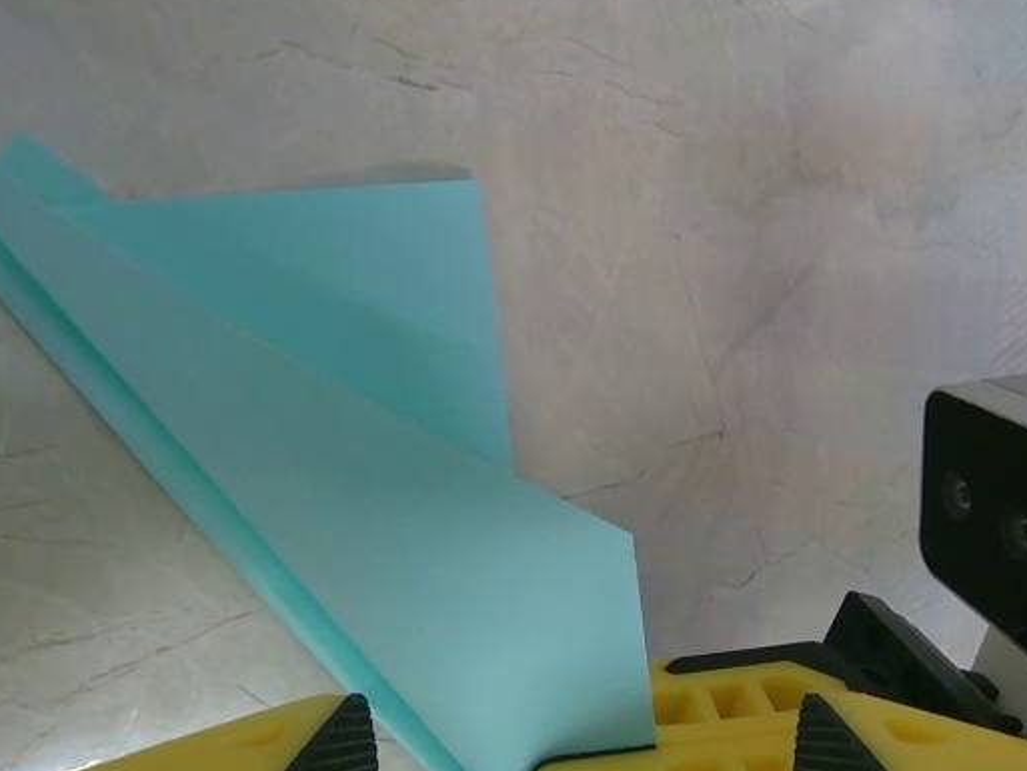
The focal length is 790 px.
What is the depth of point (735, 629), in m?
0.24
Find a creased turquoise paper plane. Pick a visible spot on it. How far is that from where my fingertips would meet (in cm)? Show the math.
Where the fingertips would meet: pixel (583, 734), depth ≈ 9.3 cm
Creased turquoise paper plane: pixel (289, 349), depth ≈ 12.1 cm
Ahead = object depth - fingertip depth = 12.1 - 9.3 = 2.8 cm
Right of the fingertips ≈ -4.5 cm
Down from the fingertips ≈ -4.9 cm
Straight-line distance = sqrt(ahead^2 + right^2 + down^2) = sqrt(2.8^2 + (-4.5)^2 + (-4.9)^2) = 7.2 cm
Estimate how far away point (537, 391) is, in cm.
16.4
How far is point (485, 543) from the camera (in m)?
0.12
